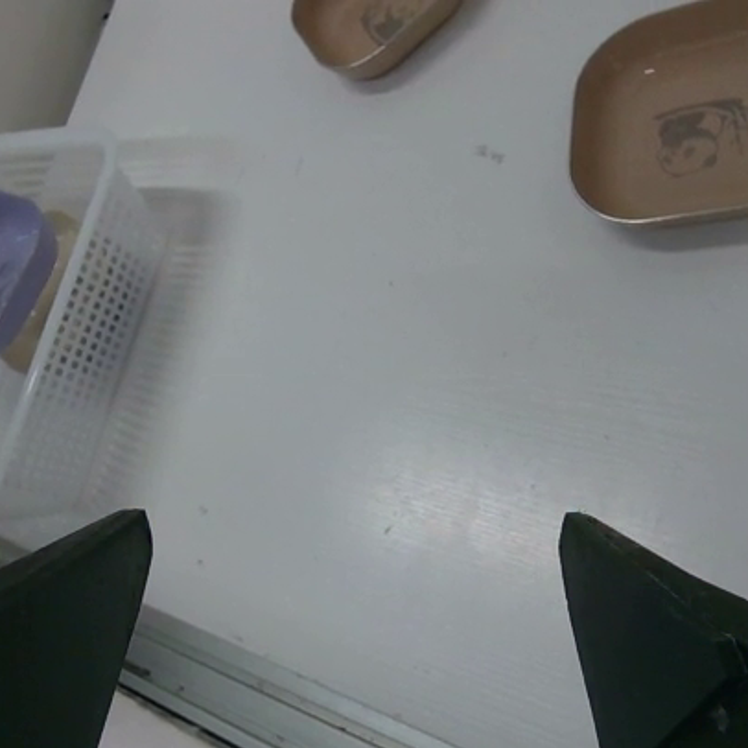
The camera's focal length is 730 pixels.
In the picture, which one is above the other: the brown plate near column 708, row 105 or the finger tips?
the brown plate near column 708, row 105

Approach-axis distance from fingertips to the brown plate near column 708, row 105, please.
14.1 inches

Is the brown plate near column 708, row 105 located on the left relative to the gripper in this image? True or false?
false

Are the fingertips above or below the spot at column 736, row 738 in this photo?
above

